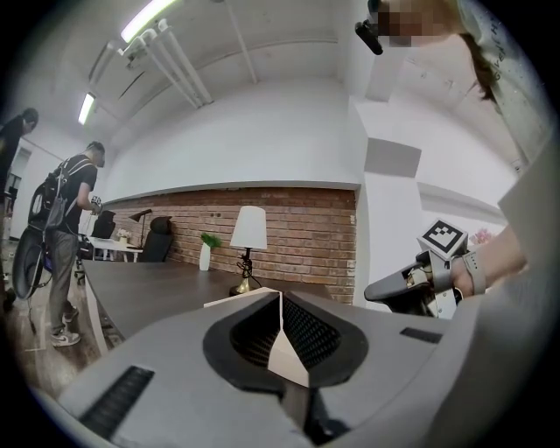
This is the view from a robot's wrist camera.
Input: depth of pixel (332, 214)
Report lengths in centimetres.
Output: 93.5 centimetres
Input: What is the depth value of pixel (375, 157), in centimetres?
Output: 69.2 centimetres
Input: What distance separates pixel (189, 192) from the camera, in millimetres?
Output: 1225 millimetres
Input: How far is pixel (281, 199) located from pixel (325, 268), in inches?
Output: 24.1 inches
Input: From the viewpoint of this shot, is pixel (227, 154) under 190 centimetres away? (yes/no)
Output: yes
